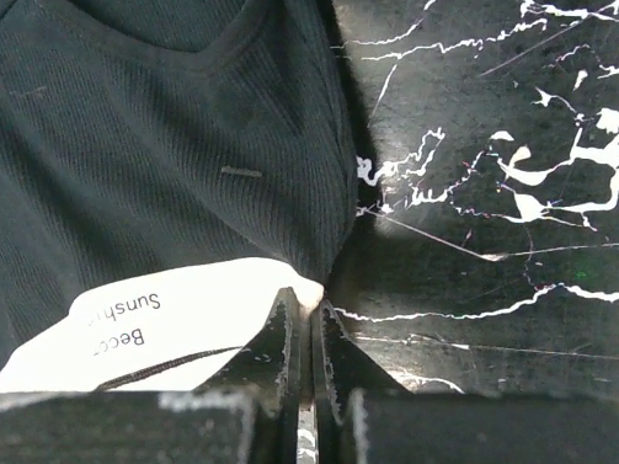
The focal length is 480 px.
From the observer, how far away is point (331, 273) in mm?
177

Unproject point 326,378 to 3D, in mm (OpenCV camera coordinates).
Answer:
(3, 26, 85)

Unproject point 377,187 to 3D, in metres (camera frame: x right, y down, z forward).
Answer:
(0.023, -0.015, 0.167)

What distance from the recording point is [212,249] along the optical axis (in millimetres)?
180

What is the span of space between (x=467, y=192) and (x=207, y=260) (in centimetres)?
9.6

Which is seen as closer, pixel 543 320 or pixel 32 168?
pixel 543 320

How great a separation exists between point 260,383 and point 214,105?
0.113 meters

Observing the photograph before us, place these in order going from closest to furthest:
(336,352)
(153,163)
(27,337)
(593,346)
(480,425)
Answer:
(480,425) → (336,352) → (593,346) → (153,163) → (27,337)

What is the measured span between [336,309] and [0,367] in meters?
0.168

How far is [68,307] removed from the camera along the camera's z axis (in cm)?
20.4

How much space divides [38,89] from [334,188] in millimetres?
132

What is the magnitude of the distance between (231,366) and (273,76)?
0.336ft

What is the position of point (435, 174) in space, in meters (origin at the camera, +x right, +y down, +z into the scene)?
(0.042, -0.019, 0.160)

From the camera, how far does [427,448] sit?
32mm

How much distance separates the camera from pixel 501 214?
0.513 feet

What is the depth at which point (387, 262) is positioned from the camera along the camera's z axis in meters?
0.170

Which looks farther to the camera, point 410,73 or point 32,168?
point 32,168

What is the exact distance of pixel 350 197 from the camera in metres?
0.156

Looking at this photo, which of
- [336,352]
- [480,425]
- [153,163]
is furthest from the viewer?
[153,163]

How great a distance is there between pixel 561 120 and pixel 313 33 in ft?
0.268

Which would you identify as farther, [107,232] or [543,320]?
[107,232]

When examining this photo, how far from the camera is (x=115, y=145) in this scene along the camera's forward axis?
18.8cm

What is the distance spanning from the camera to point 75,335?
0.196m
